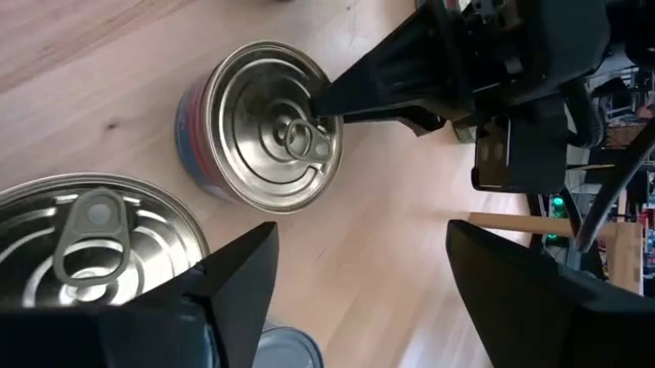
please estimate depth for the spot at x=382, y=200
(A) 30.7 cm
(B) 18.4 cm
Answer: (A) 30.7 cm
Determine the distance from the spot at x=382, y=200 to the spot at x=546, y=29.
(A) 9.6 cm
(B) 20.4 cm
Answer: (B) 20.4 cm
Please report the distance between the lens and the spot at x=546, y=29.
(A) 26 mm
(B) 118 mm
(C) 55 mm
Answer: (B) 118 mm
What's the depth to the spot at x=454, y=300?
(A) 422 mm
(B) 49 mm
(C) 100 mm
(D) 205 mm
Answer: (A) 422 mm
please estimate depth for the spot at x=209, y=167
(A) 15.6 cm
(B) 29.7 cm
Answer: (A) 15.6 cm
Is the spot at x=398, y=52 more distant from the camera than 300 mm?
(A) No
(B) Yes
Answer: (A) No
